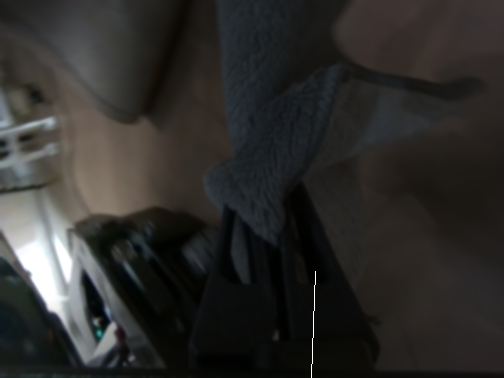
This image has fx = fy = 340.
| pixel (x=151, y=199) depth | 79.3 cm |
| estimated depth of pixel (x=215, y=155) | 55.3 cm |
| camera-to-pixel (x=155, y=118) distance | 66.8 cm |
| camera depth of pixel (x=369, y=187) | 40.2 cm |
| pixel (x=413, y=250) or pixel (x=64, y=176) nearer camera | pixel (x=413, y=250) |
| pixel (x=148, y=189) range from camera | 79.4 cm |
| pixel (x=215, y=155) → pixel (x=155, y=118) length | 19.4 cm |
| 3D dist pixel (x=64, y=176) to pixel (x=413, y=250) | 143.7 cm |
